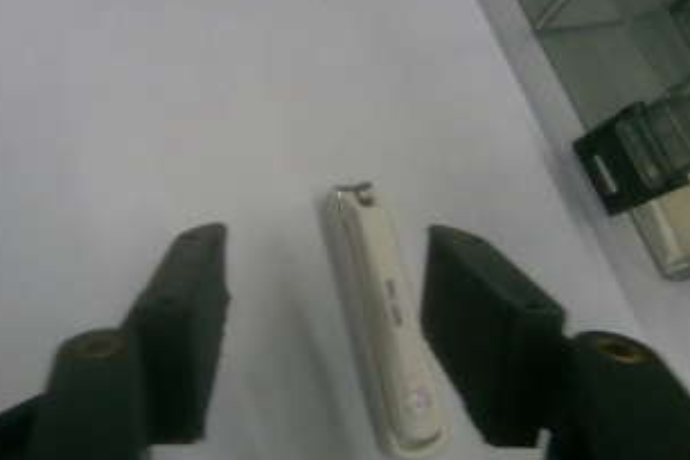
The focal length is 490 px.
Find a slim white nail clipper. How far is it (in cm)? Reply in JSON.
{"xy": [382, 323], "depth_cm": 12.4}
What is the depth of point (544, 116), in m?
0.17
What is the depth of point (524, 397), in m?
0.07
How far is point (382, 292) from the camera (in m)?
0.13
